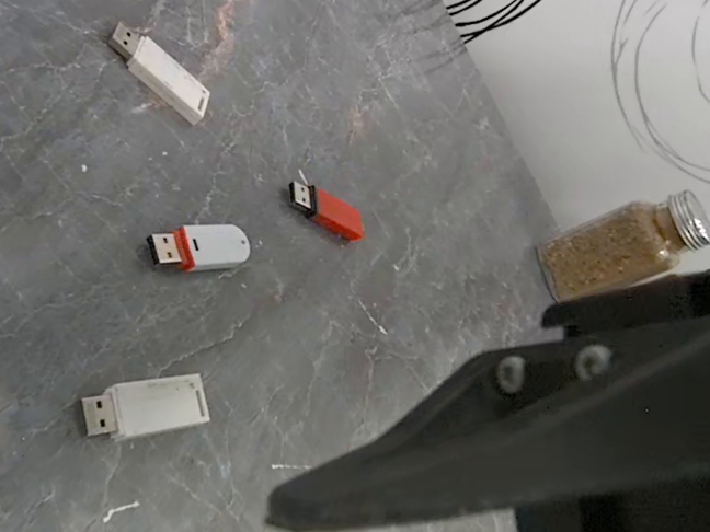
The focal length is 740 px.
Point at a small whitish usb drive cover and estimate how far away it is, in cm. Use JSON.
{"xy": [158, 72], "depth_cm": 33.7}
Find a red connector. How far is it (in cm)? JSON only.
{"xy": [325, 209], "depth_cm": 39.2}
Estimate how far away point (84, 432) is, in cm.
25.0
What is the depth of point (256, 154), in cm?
37.9
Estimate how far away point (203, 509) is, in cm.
27.3
